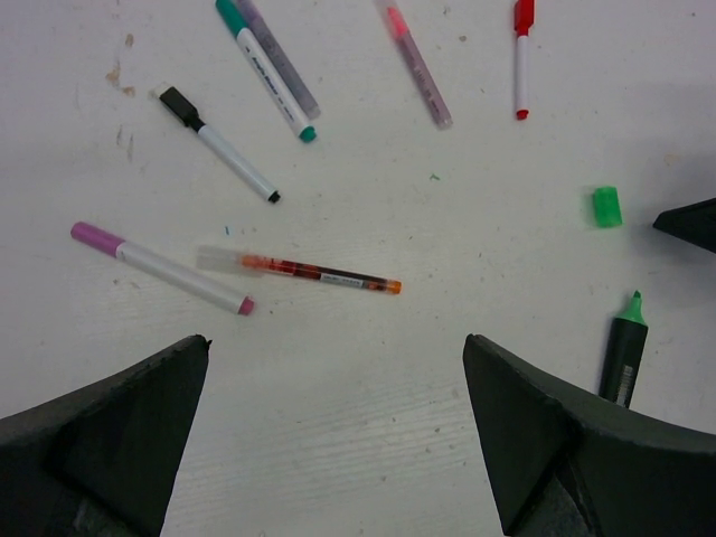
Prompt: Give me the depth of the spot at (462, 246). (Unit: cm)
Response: 33.4 cm

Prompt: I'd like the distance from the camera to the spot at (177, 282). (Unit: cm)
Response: 28.6 cm

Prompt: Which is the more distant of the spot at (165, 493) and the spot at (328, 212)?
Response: the spot at (328, 212)

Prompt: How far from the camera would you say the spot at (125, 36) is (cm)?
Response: 30.2 cm

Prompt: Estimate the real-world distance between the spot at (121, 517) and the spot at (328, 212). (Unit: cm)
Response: 24.4 cm

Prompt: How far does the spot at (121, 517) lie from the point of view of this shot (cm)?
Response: 9.3 cm

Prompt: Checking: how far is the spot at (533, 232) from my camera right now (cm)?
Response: 34.9 cm

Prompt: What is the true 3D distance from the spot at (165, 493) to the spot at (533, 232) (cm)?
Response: 31.3 cm

